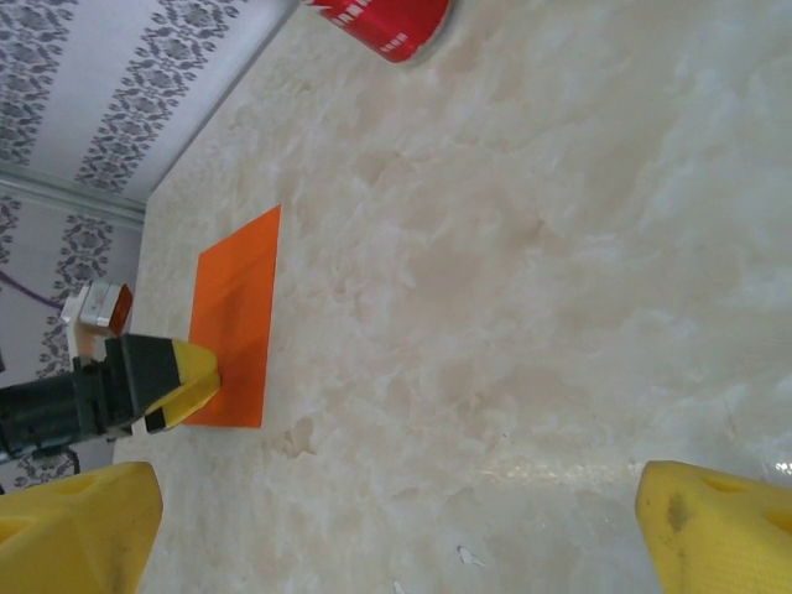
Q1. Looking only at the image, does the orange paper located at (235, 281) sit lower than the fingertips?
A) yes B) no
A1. B

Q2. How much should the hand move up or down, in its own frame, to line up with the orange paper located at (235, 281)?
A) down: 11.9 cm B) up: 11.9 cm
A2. A

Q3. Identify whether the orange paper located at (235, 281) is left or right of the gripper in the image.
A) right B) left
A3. B

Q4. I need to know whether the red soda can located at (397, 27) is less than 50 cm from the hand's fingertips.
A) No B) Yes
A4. B

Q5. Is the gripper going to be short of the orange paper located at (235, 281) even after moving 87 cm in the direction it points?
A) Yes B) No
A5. B

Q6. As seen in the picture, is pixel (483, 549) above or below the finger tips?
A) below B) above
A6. A

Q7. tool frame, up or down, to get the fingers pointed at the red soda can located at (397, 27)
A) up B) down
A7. A

